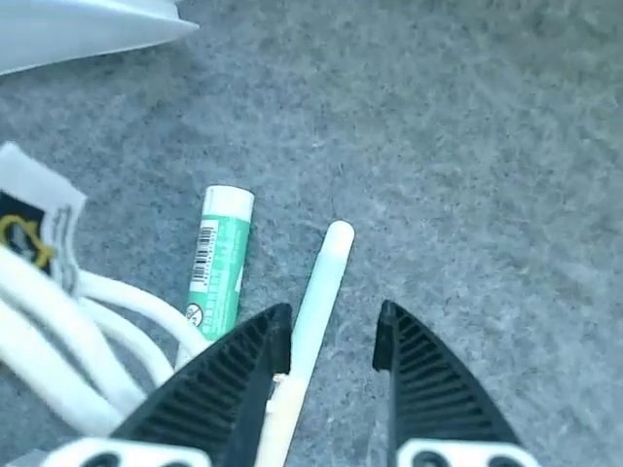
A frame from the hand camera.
<question>Is it more than 0.4m from the camera to the surface at (542, 154)? True or false?</question>
<answer>false</answer>
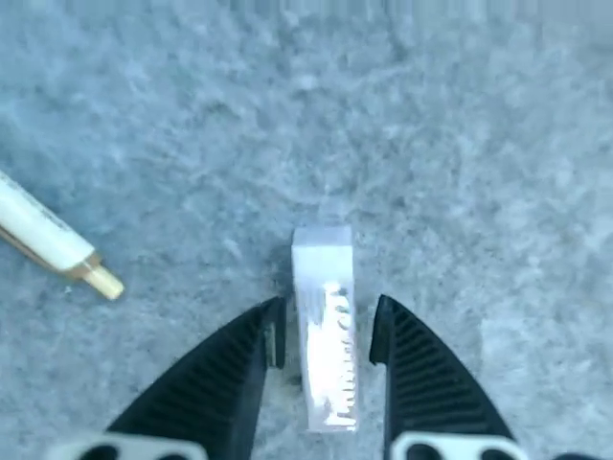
<question>Is it more than 0.08m from the camera to the small white rectangular block located at (324, 363)? True or false?</question>
<answer>true</answer>
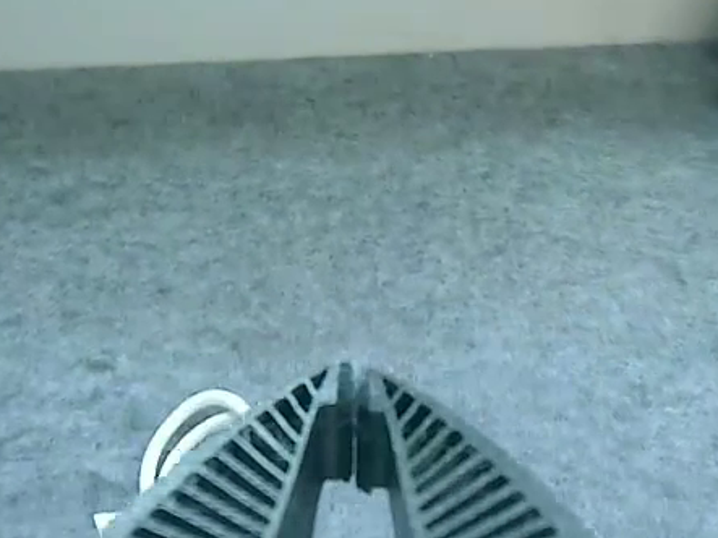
<question>Is it more than 0.14m from the camera to the surface at (138, 446)? True or false?</question>
<answer>true</answer>
